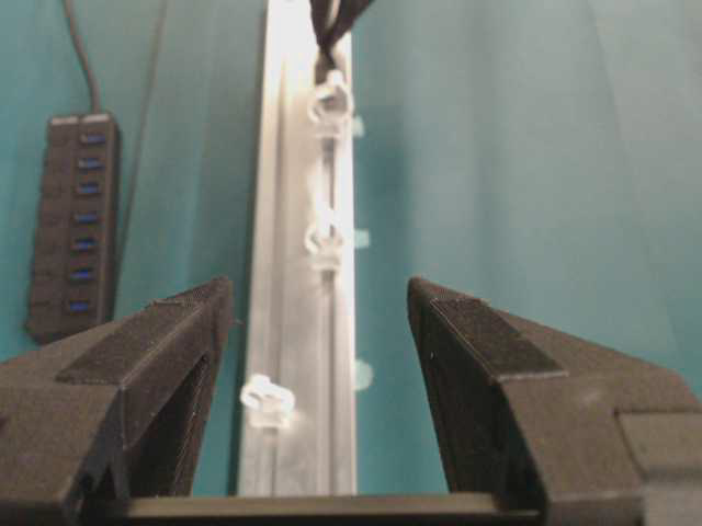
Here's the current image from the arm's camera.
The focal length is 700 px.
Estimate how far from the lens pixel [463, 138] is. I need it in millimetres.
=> 491
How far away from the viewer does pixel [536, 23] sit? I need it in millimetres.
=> 545
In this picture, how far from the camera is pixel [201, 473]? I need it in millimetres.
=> 378
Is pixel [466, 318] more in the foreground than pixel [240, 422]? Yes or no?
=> Yes.
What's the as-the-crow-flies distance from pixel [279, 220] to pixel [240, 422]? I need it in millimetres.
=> 124
